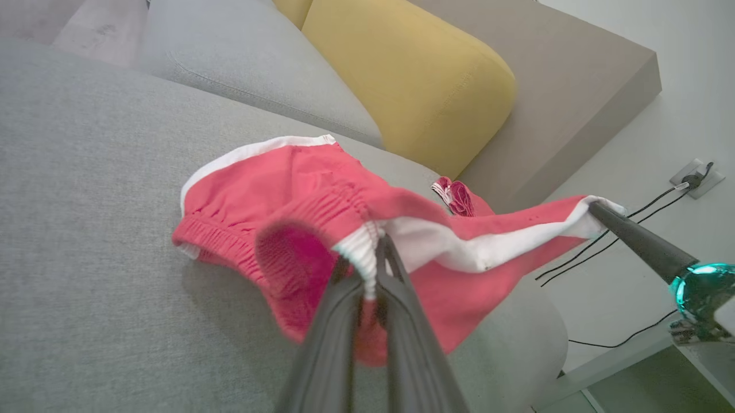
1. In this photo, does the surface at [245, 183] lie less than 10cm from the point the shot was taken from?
No.
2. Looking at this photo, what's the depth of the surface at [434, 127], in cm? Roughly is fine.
80cm.
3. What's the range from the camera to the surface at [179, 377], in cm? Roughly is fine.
15cm.
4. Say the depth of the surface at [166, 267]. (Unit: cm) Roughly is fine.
18cm.
